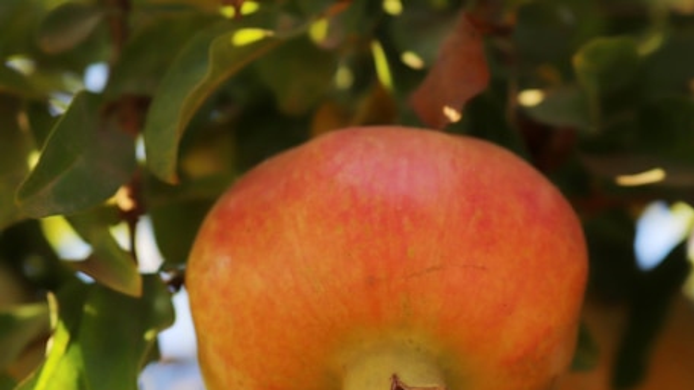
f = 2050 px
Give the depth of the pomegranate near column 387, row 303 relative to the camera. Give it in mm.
415
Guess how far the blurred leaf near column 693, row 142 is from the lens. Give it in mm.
487
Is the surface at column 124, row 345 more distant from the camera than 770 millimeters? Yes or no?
No
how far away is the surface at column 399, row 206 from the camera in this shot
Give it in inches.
16
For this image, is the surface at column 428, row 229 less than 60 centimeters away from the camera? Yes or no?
Yes
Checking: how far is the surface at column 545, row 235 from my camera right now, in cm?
43
